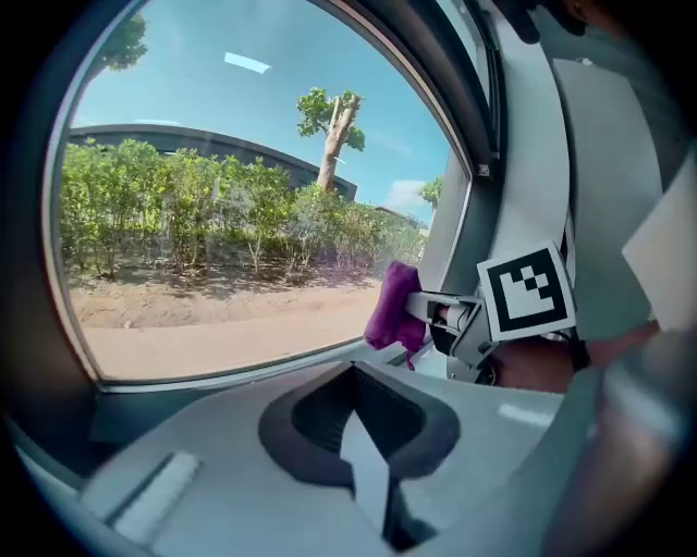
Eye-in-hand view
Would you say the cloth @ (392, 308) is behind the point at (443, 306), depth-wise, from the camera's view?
yep
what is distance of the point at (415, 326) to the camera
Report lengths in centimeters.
about 21.3cm
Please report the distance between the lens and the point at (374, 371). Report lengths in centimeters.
about 9.0cm
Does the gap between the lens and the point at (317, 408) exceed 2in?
yep
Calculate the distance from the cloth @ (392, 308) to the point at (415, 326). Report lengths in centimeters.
about 4.2cm
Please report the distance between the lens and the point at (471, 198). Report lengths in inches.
about 18.9in
